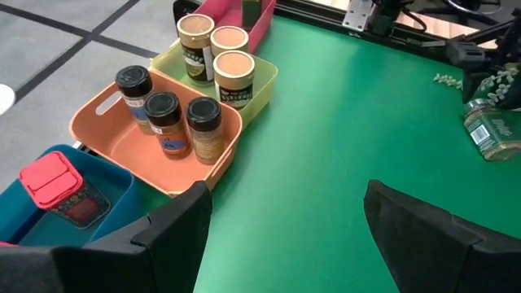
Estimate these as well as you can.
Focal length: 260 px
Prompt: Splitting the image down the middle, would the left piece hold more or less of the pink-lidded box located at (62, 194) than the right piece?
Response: More

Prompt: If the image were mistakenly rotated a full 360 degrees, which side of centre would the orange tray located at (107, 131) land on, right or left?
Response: Left

